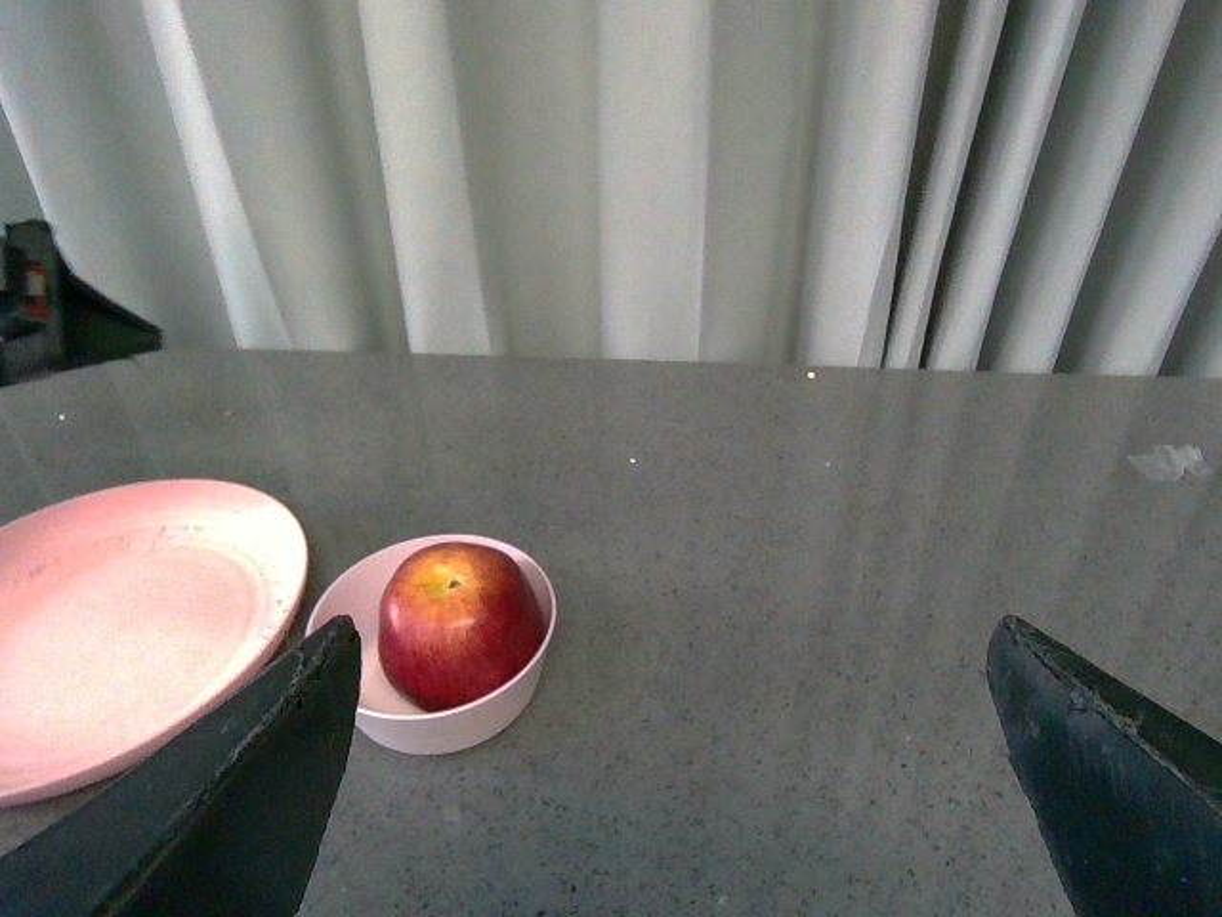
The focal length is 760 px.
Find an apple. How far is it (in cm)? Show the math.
Position in the image: (461, 619)
Edge pixels: (380, 658), (527, 584)
Size in pixels = √((527 − 380)² + (658 − 584)²) = 165 px
Actual size ≈ 7.6 cm
Depth = focal length × actual size / size in pixels = 760 × 7.6 / 165 = 35.0 cm
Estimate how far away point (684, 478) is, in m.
0.551
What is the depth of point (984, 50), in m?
0.527
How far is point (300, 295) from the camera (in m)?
0.707
